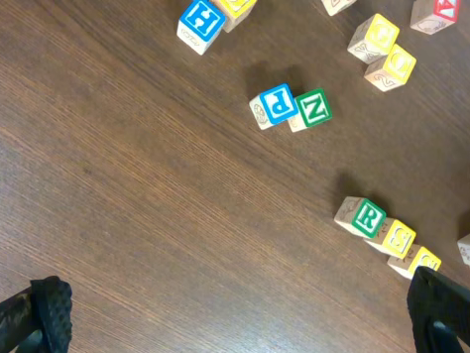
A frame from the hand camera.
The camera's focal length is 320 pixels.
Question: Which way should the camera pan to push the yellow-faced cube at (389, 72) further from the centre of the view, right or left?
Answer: left

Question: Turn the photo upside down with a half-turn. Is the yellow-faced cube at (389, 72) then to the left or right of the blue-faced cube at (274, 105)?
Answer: left

